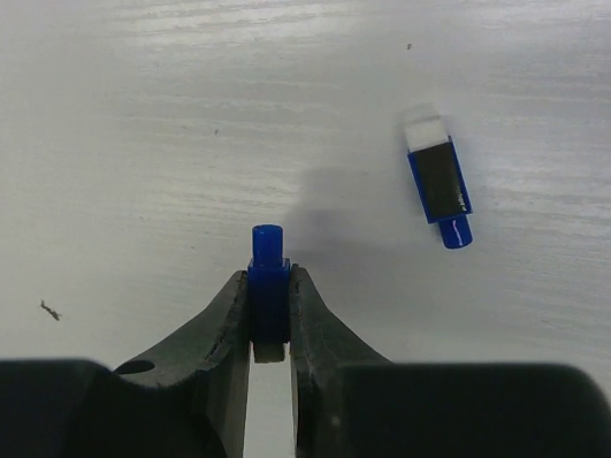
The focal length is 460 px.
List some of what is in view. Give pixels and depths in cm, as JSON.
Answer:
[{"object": "small blue pen cap", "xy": [266, 254], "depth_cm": 13.2}]

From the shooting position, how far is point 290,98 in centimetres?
14.5

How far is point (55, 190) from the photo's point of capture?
0.181 m

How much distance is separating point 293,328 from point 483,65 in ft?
0.300

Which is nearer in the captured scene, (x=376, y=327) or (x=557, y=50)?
(x=557, y=50)

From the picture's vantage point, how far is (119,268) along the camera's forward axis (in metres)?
0.187

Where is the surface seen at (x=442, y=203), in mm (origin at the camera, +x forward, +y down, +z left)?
(133, -8, -40)

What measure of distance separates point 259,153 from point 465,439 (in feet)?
0.432

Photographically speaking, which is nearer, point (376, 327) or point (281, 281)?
point (281, 281)

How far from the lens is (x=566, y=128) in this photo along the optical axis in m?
0.129

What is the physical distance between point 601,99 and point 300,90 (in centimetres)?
8.4

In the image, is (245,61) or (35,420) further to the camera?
(245,61)

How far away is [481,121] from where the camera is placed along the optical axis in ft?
0.438

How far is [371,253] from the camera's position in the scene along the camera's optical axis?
0.157 m

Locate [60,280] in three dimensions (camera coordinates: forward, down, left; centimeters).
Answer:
(19.7, 2.3, 10.9)

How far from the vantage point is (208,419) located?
0.201 feet

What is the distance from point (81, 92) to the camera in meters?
0.162
